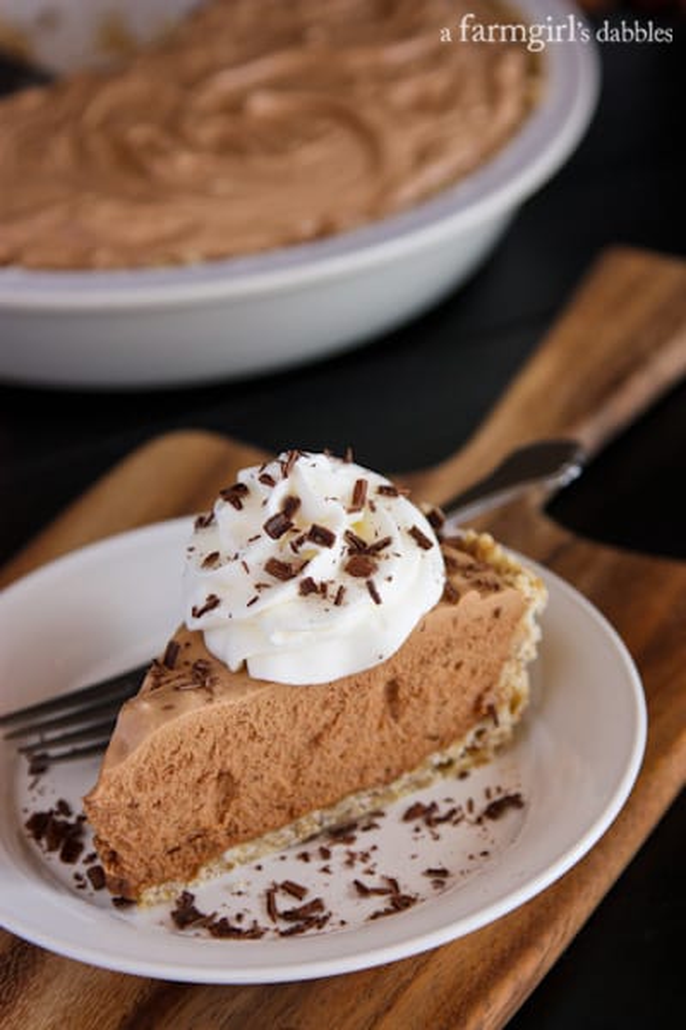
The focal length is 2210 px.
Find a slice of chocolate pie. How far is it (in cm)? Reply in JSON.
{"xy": [309, 675], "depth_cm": 48.3}
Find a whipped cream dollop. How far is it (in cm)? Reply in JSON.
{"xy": [309, 569], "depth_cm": 48.4}
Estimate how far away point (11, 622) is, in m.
0.539
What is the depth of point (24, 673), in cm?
53.2
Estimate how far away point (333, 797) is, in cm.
51.0
